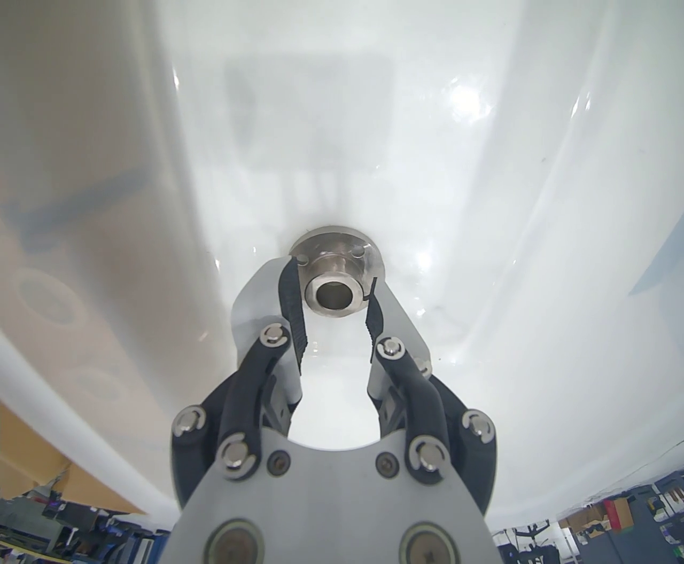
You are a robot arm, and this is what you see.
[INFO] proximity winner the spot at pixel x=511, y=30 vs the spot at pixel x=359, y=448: spot at pixel x=359, y=448
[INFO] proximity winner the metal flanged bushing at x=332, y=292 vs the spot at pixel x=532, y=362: metal flanged bushing at x=332, y=292
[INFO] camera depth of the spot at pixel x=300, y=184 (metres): 0.120
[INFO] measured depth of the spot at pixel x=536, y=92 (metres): 0.098
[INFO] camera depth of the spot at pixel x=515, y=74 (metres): 0.095
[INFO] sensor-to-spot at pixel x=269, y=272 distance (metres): 0.115
